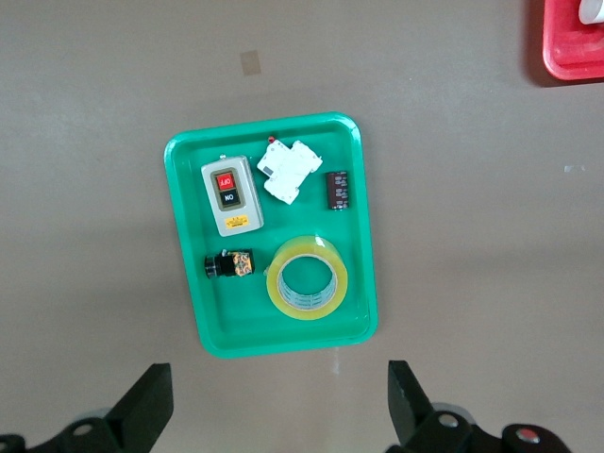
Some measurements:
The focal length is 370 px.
Is it a mistake to try to cover the green tray at (240, 323) with a cloth cut exactly to the outline of the tape? Return JSON. -> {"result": "yes"}
Would a gripper starting at the left edge of the image have less or more risk of hitting the red tray at (573, 44) than one at the right edge? Return JSON. -> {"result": "less"}
